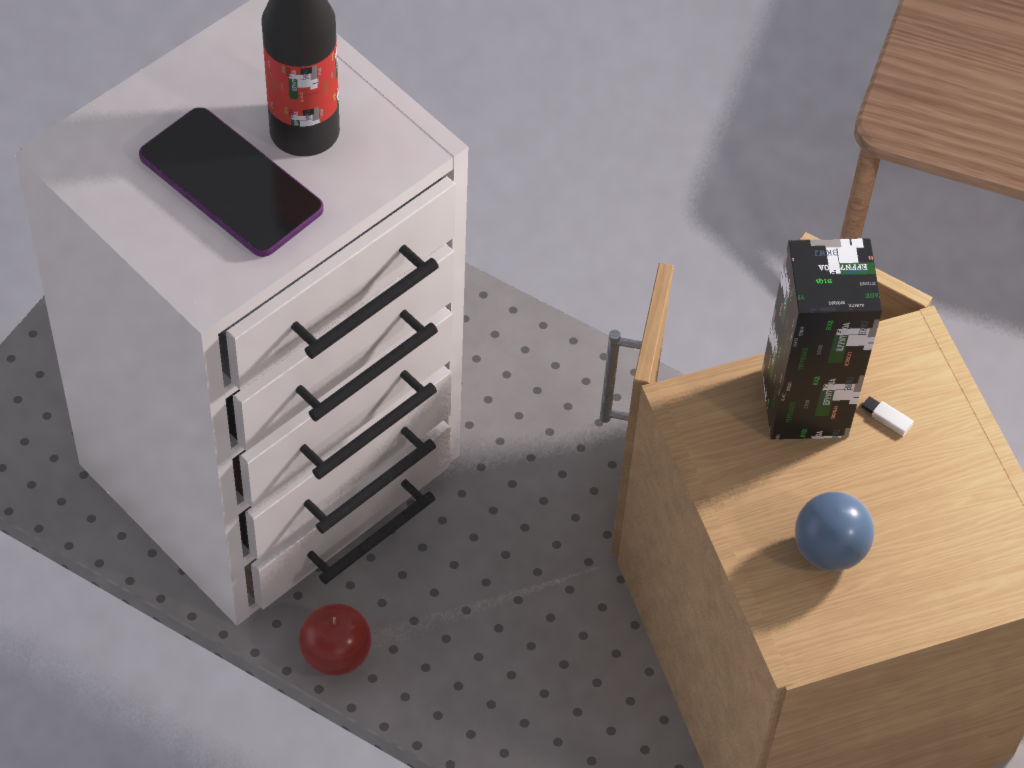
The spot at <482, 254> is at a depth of 365 cm.
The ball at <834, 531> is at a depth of 207 cm.
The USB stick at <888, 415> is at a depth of 220 cm.
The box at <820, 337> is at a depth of 206 cm.
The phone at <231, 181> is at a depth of 210 cm.
